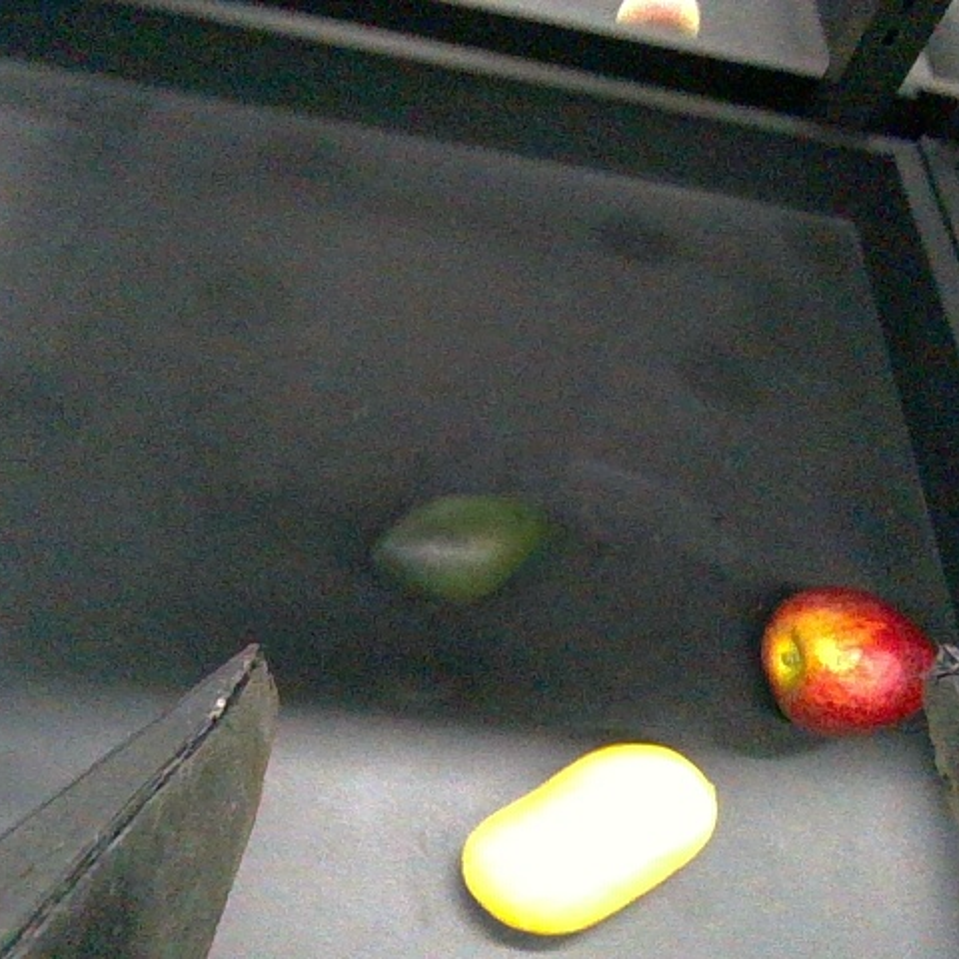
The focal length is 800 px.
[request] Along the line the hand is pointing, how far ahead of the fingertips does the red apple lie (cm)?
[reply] About 21.4 centimetres
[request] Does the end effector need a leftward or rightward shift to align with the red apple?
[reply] Right
